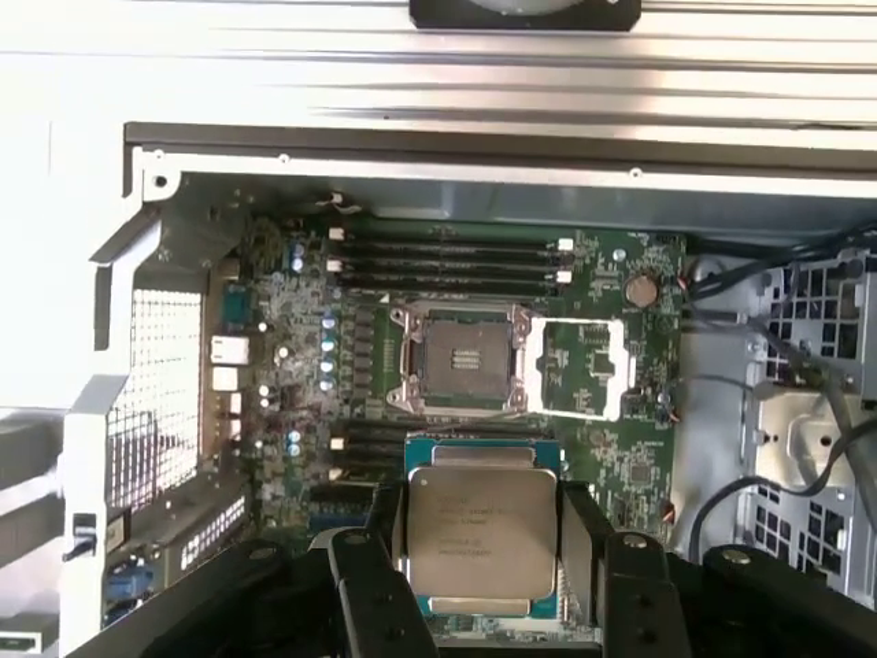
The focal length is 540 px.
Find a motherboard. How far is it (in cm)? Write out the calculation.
Pixel: (406, 328)
Endpoints: (256, 374), (678, 361)
Apparent span = √((678 - 256)² + (374 - 361)²) = 422 px
Physical span ≈ 28.5 cm
Distance from the camera = focal length · physical span / apparent span = 540 · 28.5 / 422 = 36.5 cm
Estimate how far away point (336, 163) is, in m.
0.213
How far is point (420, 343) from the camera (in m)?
0.364
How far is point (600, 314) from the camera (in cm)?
36.4
